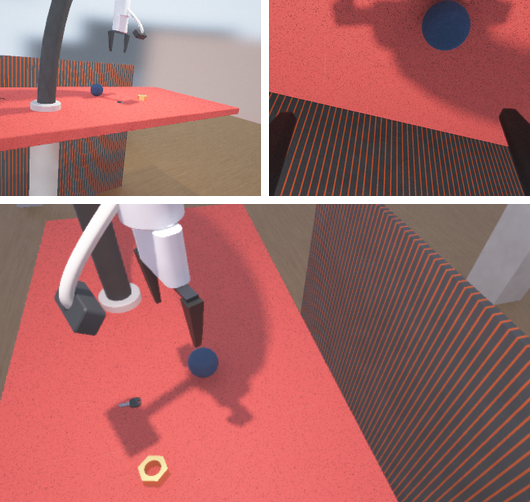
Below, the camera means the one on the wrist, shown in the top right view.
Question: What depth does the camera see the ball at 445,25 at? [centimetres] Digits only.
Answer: 24.3

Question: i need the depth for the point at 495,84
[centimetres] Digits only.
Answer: 38.5

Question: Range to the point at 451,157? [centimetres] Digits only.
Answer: 81.2

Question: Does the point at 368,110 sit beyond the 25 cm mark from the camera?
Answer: Yes.

